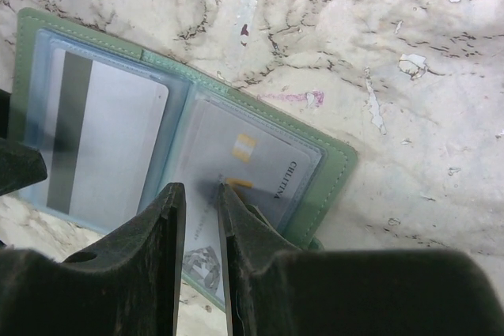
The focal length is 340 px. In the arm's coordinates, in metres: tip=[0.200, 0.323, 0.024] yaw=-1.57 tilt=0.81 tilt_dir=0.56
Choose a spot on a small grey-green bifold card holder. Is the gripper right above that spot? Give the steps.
Small grey-green bifold card holder: at (326, 170)
Spot straight below the gripper: (209, 186)
Error right in the picture ≈ 0.049 m
Error up in the picture ≈ 0.013 m
Picture right, in the arm's axes = (cos(yaw), sin(yaw)) = (cos(-1.57), sin(-1.57)) = (0.001, -1.000)
Picture up, in the arm's axes = (-sin(yaw), cos(yaw)) = (1.000, 0.001)
Move = error right × picture right + error up × picture up = 0.049 × (0.001, -1.000) + 0.013 × (1.000, 0.001) = (0.013, -0.049) m
New position = tip + move = (0.200, 0.323) + (0.013, -0.049) = (0.213, 0.274) m
Length of the move = √(0.013² + (-0.049)²) = 0.051 m
Lined up (within 0.02 m)? 0.051 ≥ 0.02, so no
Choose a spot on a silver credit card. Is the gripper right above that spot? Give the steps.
Silver credit card: at (255, 165)
Spot straight below the gripper: (209, 186)
Error right in the picture ≈ 0.021 m
Error up in the picture ≈ 0.012 m
Picture right, in the arm's axes = (cos(yaw), sin(yaw)) = (cos(-1.57), sin(-1.57)) = (0.001, -1.000)
Picture up, in the arm's axes = (-sin(yaw), cos(yaw)) = (1.000, 0.001)
Move = error right × picture right + error up × picture up = 0.021 × (0.001, -1.000) + 0.012 × (1.000, 0.001) = (0.012, -0.021) m
New position = tip + move = (0.200, 0.323) + (0.012, -0.021) = (0.212, 0.302) m
Length of the move = √(0.012² + (-0.021)²) = 0.024 m
Lined up (within 0.02 m)? 0.024 ≥ 0.02, so no
